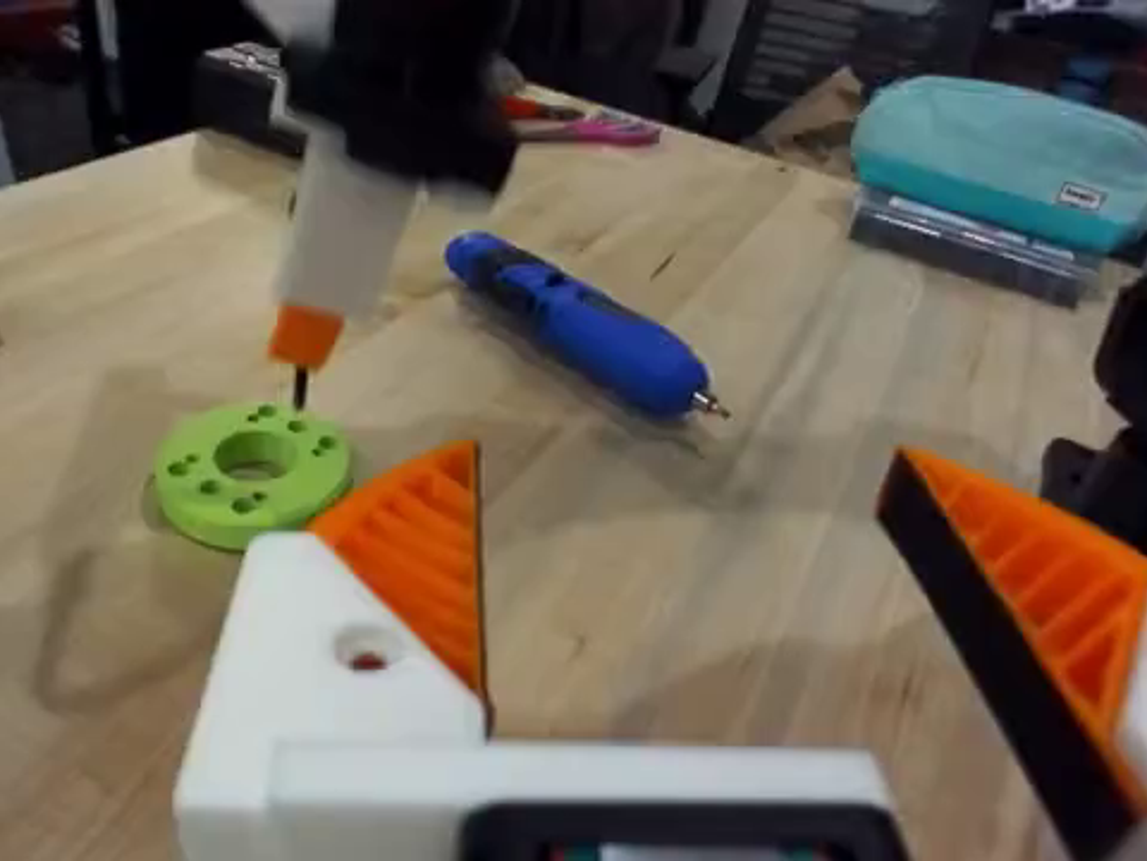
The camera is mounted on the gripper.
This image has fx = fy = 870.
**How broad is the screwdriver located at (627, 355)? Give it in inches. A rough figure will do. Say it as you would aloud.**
two inches

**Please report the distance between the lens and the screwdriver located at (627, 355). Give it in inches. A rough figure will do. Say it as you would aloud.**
nineteen inches

